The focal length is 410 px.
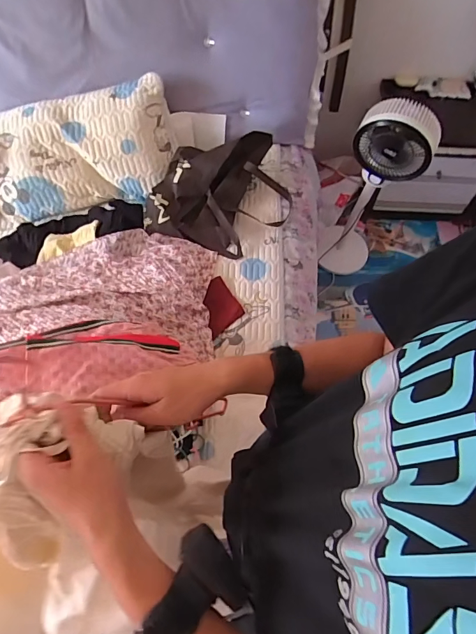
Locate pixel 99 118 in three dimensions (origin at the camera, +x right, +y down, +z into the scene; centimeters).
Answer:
(-42.1, -60.2, 123.8)

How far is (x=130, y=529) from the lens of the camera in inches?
14.09

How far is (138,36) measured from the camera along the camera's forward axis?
47.06 inches

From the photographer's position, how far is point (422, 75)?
1.48 m

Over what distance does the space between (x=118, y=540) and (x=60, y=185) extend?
1.18 meters

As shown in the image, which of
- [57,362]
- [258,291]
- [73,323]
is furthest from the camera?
[258,291]

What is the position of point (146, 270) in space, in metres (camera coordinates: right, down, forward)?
(-0.256, -0.130, 1.141)

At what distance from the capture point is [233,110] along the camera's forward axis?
1304 mm

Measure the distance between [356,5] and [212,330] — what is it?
1081 millimetres

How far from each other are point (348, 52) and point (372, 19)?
0.12 metres

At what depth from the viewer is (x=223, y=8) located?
1188 mm

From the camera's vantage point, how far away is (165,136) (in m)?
1.27

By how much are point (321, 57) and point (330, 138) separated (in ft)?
1.05

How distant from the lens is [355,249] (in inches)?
67.82

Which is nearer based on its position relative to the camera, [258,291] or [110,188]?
[258,291]

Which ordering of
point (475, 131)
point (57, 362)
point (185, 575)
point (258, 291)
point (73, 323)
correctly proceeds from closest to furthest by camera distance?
point (185, 575)
point (57, 362)
point (73, 323)
point (258, 291)
point (475, 131)

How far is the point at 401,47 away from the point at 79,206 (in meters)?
1.22

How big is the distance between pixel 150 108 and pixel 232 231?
0.44m

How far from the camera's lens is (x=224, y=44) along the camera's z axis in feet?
4.07

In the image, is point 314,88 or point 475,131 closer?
point 314,88

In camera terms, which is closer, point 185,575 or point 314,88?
point 185,575

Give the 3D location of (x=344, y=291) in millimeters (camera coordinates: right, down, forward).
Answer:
(430, -105, 1650)

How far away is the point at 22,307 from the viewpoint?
3.253ft
